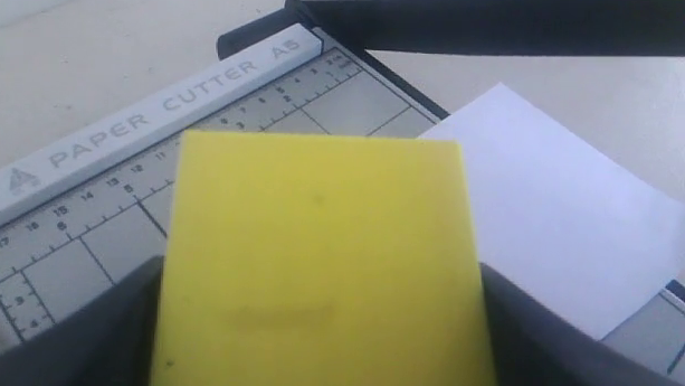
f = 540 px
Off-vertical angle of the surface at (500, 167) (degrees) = 89
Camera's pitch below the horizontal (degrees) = 54
